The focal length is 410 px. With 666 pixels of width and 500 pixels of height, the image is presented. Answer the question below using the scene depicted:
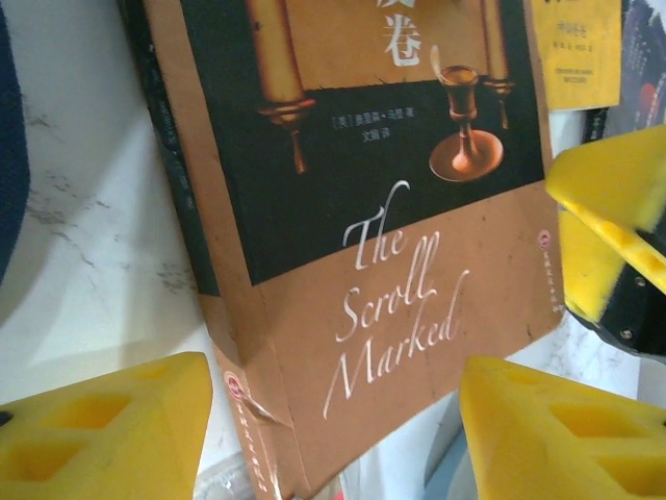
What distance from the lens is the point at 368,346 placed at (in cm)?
12.1

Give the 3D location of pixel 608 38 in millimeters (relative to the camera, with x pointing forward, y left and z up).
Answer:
(241, -165, 125)

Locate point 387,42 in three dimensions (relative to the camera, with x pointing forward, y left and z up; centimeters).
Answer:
(11.8, -1.6, 6.0)

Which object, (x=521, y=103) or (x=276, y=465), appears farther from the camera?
(x=521, y=103)

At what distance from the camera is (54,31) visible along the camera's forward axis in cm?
8.0

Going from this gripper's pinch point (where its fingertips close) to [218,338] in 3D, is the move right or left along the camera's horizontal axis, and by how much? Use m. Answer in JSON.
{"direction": "left", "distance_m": 0.029}

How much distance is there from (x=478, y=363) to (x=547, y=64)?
0.175 meters

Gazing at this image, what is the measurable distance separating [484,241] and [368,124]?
65mm

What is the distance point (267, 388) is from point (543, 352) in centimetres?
21.0

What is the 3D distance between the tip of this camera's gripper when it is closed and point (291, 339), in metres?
0.015

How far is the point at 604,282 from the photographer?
7.61 inches

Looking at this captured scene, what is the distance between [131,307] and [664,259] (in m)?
0.141

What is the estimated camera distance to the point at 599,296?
193 millimetres

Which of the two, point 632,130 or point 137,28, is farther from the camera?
point 632,130

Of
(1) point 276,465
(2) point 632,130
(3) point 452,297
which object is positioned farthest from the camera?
(2) point 632,130

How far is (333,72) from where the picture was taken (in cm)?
10.7

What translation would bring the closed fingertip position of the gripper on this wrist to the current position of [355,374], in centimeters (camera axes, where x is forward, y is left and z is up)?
(2.3, -0.6, -0.7)

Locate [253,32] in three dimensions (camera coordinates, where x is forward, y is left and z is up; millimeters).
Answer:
(92, 18, 49)

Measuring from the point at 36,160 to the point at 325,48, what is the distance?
0.071 metres

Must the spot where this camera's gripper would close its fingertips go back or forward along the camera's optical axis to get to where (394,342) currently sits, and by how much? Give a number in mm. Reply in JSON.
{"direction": "forward", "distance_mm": 33}

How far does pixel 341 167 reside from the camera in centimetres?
11.1

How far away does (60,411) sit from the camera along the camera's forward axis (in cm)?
6.7

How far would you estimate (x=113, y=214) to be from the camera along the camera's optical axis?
89 millimetres

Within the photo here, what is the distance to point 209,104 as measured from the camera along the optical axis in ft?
0.287

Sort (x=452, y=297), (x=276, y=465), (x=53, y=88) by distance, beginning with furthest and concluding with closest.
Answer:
1. (x=452, y=297)
2. (x=276, y=465)
3. (x=53, y=88)

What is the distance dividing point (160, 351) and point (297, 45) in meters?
0.082

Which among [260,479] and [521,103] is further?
[521,103]
